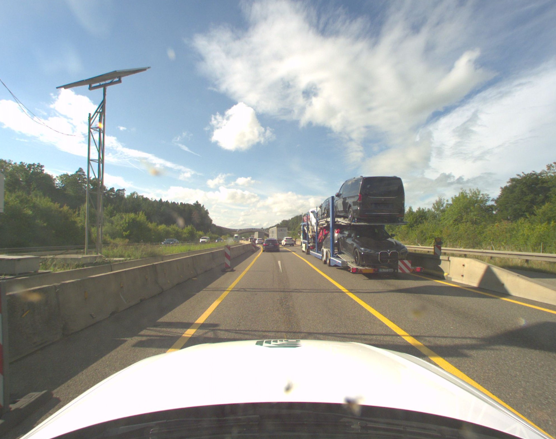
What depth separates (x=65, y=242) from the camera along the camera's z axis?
1286 inches

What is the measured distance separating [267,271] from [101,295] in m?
7.30

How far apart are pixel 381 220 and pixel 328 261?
13.1 feet

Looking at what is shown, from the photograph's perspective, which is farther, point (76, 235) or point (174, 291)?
point (76, 235)

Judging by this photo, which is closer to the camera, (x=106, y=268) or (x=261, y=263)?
(x=106, y=268)

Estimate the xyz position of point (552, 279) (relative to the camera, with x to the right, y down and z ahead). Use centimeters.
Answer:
(900, 198, 901)

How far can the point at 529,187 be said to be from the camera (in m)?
71.0

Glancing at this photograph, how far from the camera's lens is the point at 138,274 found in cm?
695

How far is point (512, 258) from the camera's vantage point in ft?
45.6

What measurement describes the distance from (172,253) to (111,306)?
7627 millimetres

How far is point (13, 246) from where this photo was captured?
1033 inches

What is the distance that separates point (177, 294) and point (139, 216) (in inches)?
2012

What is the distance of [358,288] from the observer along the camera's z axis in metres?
7.97

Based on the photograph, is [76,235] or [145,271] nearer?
[145,271]

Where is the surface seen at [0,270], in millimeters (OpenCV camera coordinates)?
(-5589, 1023, 5378)

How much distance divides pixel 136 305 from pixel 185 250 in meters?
9.14

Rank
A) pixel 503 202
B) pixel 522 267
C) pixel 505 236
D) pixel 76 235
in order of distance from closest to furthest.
1. pixel 522 267
2. pixel 505 236
3. pixel 76 235
4. pixel 503 202

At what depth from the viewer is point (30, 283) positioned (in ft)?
17.2

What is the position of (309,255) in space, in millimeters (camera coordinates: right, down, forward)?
(2660, 3017, 23104)

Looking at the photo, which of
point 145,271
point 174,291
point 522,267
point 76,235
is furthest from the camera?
point 76,235

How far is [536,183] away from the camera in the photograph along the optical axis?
72.0m

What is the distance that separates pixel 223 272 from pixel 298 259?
23.7ft

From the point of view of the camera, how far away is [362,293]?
7.26 metres
